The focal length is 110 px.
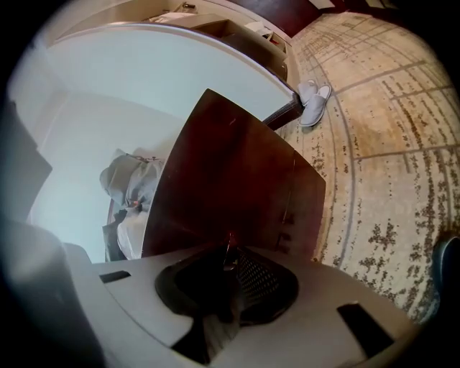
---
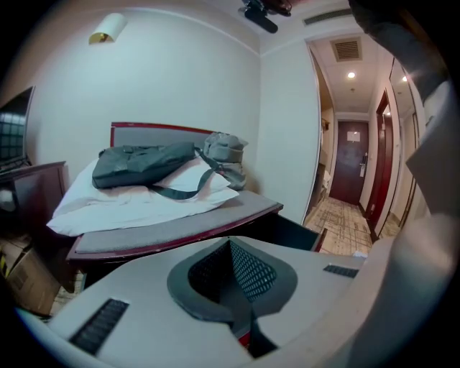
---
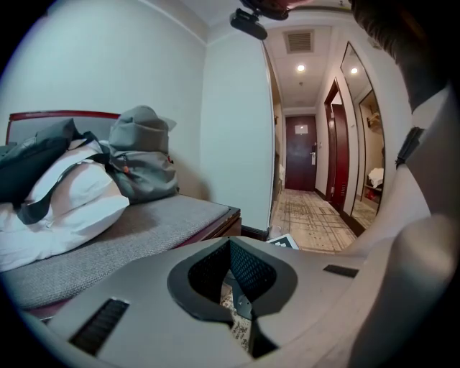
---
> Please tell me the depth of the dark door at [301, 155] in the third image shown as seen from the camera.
244.7 cm
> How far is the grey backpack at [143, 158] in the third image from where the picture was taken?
31.6 cm
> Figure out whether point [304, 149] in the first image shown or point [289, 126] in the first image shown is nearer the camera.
point [304, 149] in the first image shown
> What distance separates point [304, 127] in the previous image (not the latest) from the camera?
78.4 cm
